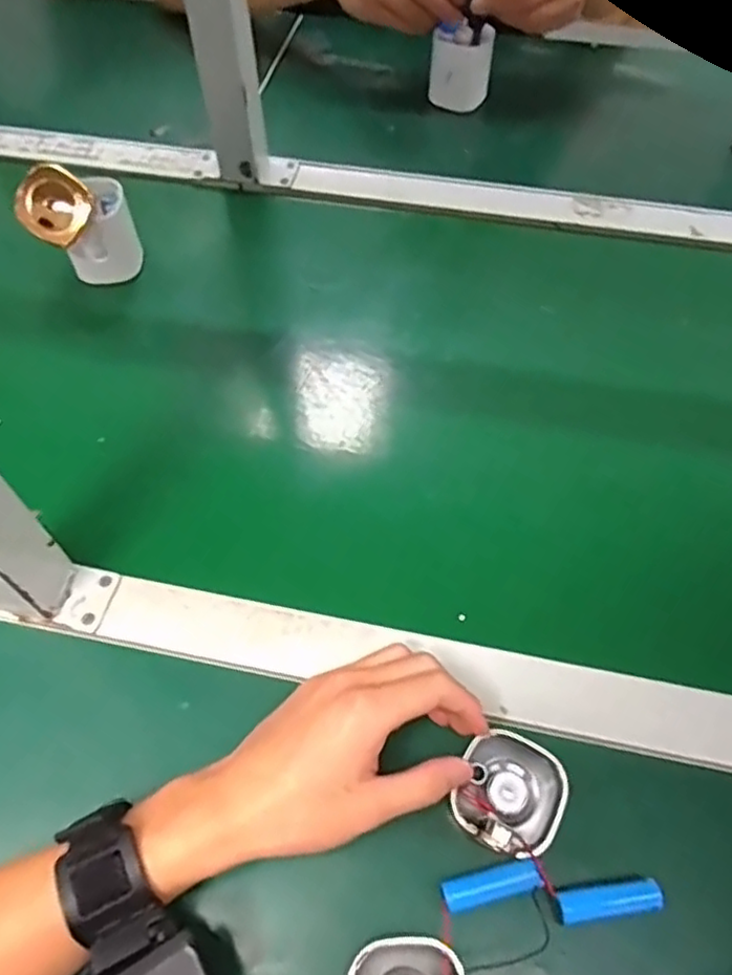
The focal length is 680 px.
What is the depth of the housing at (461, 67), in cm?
69.7
